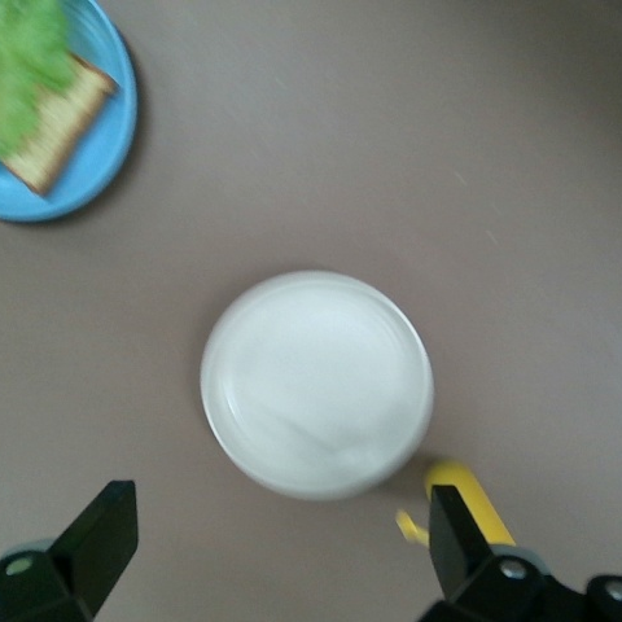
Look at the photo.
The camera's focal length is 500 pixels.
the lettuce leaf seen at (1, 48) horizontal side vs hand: left
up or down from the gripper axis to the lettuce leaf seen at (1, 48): up
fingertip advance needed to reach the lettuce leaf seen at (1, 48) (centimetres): 24.2
